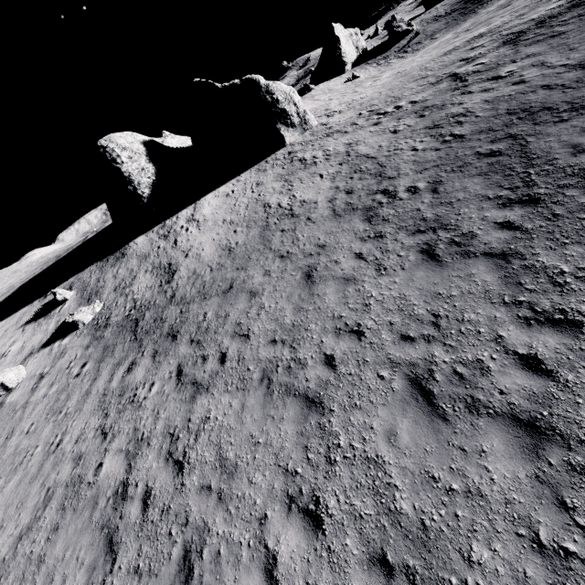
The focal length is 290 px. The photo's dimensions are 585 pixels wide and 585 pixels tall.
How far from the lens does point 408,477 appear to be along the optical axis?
499cm

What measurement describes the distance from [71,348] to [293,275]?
13.3 metres

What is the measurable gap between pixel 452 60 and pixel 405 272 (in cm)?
2094

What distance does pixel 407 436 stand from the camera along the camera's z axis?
5.44 metres

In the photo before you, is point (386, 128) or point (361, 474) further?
point (386, 128)

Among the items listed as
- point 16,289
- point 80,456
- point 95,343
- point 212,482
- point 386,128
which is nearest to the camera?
point 212,482

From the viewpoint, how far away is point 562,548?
11.9 feet

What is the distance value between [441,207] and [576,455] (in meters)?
7.58

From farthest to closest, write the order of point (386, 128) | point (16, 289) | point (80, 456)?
point (16, 289)
point (386, 128)
point (80, 456)

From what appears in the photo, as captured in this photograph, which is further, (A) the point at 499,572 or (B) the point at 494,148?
(B) the point at 494,148

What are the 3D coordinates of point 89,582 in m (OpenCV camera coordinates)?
(-4.56, 6.51, 6.56)

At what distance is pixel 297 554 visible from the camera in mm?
5035

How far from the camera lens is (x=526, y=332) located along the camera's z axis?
221 inches

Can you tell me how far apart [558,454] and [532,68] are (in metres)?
16.5

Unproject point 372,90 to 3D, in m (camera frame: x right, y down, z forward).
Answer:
(7.48, -18.93, 27.34)

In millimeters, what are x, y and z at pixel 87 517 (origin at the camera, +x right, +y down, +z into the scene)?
(-5528, 6069, 7879)

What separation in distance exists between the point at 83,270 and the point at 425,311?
26.1 m

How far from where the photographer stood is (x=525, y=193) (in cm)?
810

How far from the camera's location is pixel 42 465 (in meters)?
10.3

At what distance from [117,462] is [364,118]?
2372cm

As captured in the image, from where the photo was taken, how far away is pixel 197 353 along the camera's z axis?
10.9 metres

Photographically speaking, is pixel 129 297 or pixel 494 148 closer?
pixel 494 148

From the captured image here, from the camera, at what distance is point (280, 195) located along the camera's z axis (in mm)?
17969
